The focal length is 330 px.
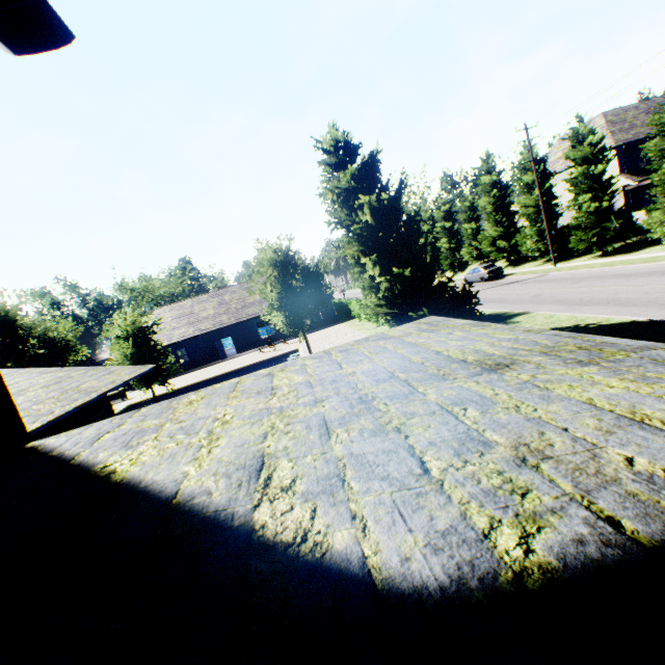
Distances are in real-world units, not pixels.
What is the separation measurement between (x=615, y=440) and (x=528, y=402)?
55 centimetres

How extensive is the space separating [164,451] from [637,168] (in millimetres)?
43040

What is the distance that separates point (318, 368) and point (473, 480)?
2.44 meters

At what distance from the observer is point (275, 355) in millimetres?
28266

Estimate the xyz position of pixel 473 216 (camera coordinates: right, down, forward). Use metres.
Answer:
(17.74, -14.60, 41.91)

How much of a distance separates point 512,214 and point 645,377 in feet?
132

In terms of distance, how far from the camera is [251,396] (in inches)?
112

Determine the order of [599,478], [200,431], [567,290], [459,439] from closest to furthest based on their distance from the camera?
[599,478] → [459,439] → [200,431] → [567,290]

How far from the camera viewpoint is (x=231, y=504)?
133 cm

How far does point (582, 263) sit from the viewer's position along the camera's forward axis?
26000 mm

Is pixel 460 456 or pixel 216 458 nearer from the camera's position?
pixel 460 456

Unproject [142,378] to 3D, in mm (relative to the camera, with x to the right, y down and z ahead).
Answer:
(-9847, 2401, 17266)

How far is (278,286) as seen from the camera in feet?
59.4

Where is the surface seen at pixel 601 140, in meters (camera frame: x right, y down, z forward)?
(19.85, -14.17, 24.58)

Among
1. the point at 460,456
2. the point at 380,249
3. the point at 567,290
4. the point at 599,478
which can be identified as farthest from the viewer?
the point at 567,290

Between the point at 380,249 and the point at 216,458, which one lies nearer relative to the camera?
the point at 216,458

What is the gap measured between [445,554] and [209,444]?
1.42 meters

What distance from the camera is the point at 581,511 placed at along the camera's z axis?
1.09m

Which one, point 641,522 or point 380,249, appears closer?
point 641,522

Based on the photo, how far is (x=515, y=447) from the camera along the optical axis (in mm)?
1537

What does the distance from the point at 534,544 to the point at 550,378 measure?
1.81 m

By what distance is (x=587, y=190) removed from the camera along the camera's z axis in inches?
1009

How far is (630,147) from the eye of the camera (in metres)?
29.8
